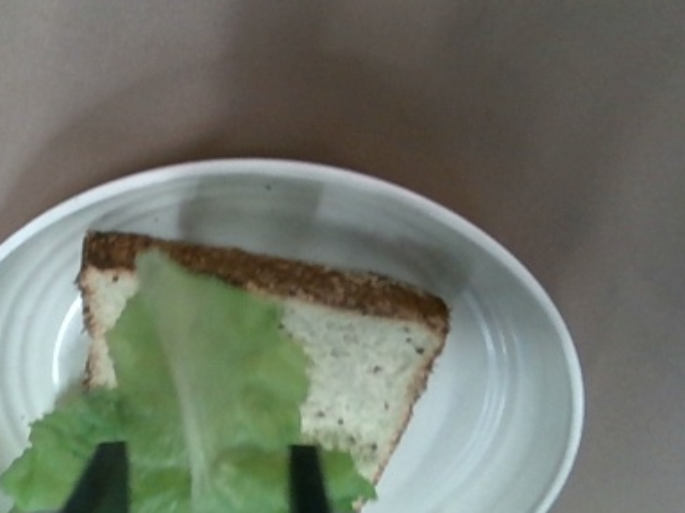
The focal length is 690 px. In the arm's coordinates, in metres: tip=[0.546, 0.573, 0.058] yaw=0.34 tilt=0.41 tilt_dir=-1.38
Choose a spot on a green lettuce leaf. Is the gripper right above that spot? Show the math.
Green lettuce leaf: pixel (206, 399)
Where the gripper would land: (211, 485)
Error right in the image ≈ 0.000 m
Error up in the image ≈ 0.020 m
Image right, in the arm's axes = (cos(yaw), sin(yaw)) = (cos(0.34), sin(0.34)) = (0.943, 0.333)
Image up, in the arm's axes = (-sin(yaw), cos(yaw)) = (-0.333, 0.943)
Move = error right × image right + error up × image up = 0.000 × (0.943, 0.333) + 0.020 × (-0.333, 0.943) = (-0.007, 0.019) m
New position = tip + move = (0.546, 0.573) + (-0.007, 0.019) = (0.539, 0.592) m
Length of the move = √((-0.007)² + 0.019²) = 0.02025 m
Lined up (within 0.02 m)? 0.02025 ≥ 0.02, so no
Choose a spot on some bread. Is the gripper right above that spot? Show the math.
Bread: pixel (369, 329)
Where the gripper would land: (211, 485)
Error right in the image ≈ 0.041 m
Error up in the image ≈ 0.009 m
Image right, in the arm's axes = (cos(yaw), sin(yaw)) = (cos(0.34), sin(0.34)) = (0.943, 0.333)
Image up, in the arm's axes = (-sin(yaw), cos(yaw)) = (-0.333, 0.943)
Move = error right × image right + error up × image up = 0.041 × (0.943, 0.333) + 0.009 × (-0.333, 0.943) = (0.036, 0.022) m
New position = tip + move = (0.546, 0.573) + (0.036, 0.022) = (0.582, 0.595) m
Length of the move = √(0.036² + 0.022²) = 0.042 m
Lined up (within 0.02 m)? 0.042 ≥ 0.02, so no
